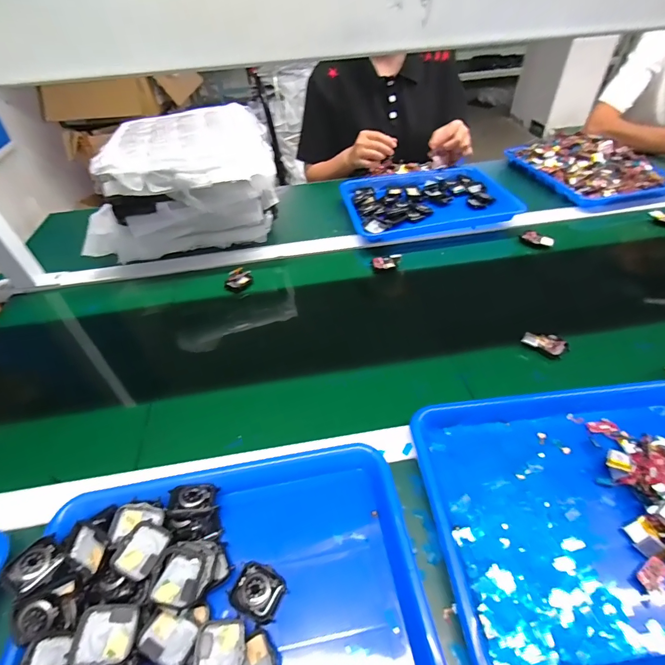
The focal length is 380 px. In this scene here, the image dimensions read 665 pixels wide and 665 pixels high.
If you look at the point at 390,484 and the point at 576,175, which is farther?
the point at 576,175

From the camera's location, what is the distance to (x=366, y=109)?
3.041 feet

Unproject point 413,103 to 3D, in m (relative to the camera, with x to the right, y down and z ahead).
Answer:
(0.200, -0.569, 0.936)

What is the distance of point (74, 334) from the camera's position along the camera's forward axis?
768 mm

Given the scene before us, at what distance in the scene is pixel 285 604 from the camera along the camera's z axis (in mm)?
331

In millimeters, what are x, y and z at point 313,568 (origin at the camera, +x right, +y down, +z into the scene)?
(-18, 220, 352)

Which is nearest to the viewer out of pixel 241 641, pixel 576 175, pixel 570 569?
pixel 241 641

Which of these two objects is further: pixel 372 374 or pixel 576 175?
pixel 576 175

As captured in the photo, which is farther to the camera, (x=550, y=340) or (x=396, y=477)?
(x=550, y=340)

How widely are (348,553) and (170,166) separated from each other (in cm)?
59.4

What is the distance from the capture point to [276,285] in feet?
2.59

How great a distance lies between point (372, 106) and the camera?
3.042ft

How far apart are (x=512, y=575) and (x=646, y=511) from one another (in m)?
0.15

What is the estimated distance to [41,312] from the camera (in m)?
0.70

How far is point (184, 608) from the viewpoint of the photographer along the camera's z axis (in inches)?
12.07

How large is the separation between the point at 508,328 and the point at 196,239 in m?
1.21

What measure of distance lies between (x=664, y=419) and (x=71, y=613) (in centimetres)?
61.9

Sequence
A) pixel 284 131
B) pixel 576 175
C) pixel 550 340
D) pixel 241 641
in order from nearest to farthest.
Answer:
1. pixel 241 641
2. pixel 550 340
3. pixel 576 175
4. pixel 284 131

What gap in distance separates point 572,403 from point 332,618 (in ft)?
1.15

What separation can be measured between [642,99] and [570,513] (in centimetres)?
118.0

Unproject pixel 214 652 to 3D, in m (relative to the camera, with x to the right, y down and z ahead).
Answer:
(-0.094, 0.254, 0.299)

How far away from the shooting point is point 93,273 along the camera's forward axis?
0.69 metres

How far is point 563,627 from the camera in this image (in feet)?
1.00
